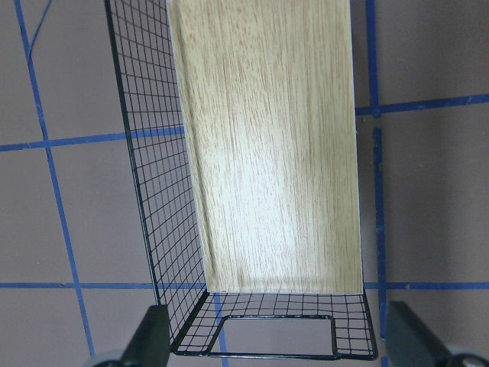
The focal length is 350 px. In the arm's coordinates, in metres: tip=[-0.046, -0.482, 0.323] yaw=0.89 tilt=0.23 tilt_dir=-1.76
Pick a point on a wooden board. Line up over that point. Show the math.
Wooden board: pixel (267, 153)
Spot straight below the gripper: (299, 201)
Error right in the picture ≈ -0.031 m
Error up in the picture ≈ 0.047 m
Picture right, in the arm's axes = (cos(yaw), sin(yaw)) = (cos(0.89), sin(0.89)) = (0.629, 0.777)
Picture up, in the arm's axes = (-sin(yaw), cos(yaw)) = (-0.777, 0.629)
Move = error right × picture right + error up × picture up = -0.031 × (0.629, 0.777) + 0.047 × (-0.777, 0.629) = (-0.056, 0.005) m
New position = tip + move = (-0.046, -0.482) + (-0.056, 0.005) = (-0.102, -0.477) m
Length of the move = √((-0.056)² + 0.005²) = 0.056 m
Lined up already (within 0.02 m)? 0.056 ≥ 0.02, so no
